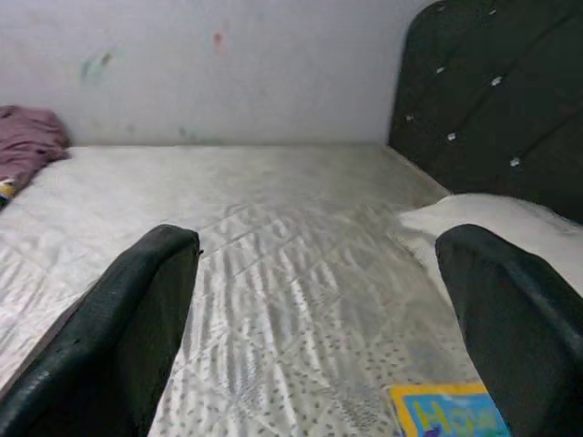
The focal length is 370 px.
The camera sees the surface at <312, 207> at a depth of 1007 mm.
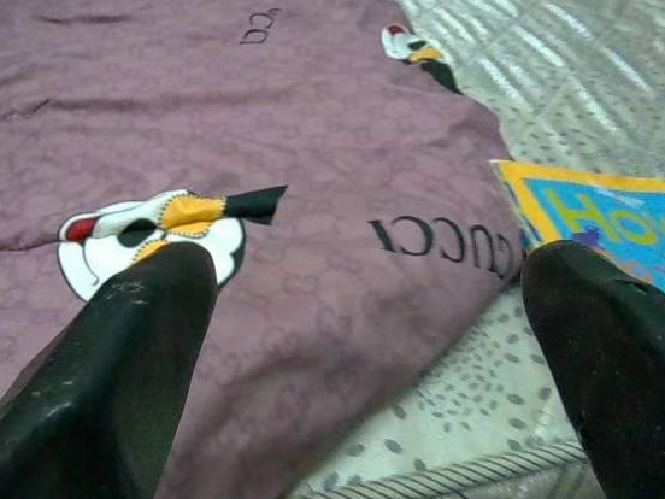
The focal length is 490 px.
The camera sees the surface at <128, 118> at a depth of 355 mm.
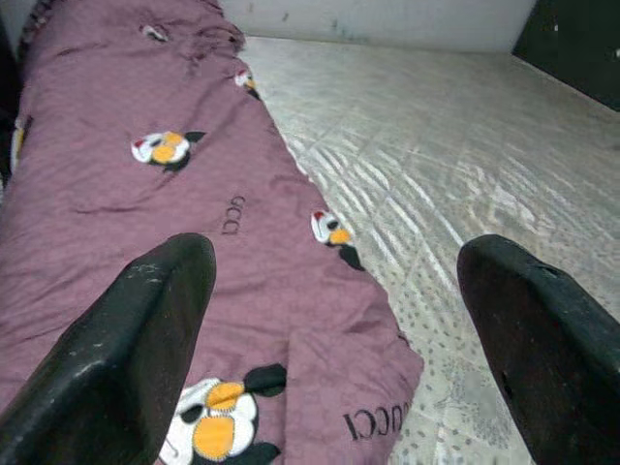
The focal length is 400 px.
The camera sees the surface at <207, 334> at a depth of 430 mm.
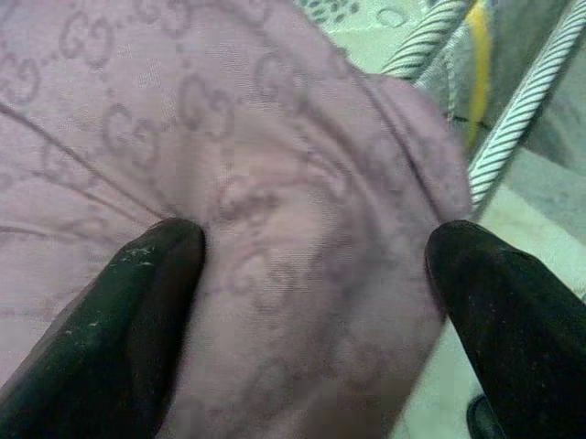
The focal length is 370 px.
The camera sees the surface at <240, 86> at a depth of 92 mm.
